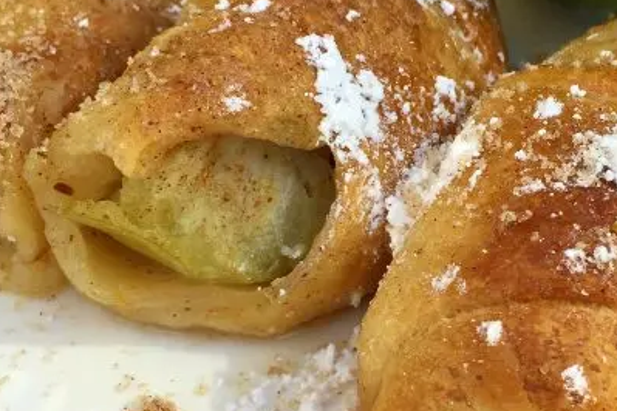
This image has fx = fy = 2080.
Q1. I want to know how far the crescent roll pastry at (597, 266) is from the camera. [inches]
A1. 8.4 inches.

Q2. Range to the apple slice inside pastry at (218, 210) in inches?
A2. 9.3 inches.

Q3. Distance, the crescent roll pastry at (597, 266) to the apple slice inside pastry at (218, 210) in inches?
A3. 1.9 inches.

